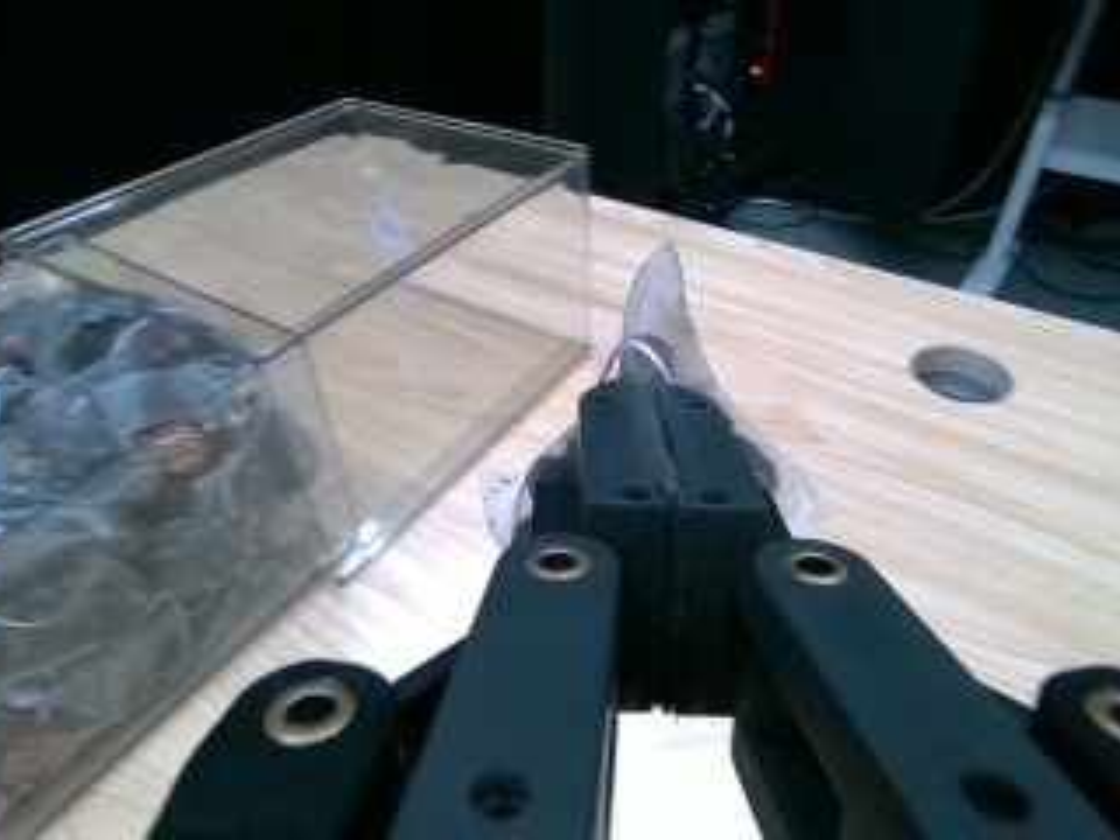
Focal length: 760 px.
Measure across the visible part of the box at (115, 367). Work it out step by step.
Real size ≈ 17.5 cm
Opposite edges: (7, 232), (293, 591)
Size in the image = sqrt((293 - 7)^2 + (591 - 232)^2) = 459 px
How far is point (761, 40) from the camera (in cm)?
184.3
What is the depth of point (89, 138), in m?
1.07
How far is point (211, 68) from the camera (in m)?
1.19
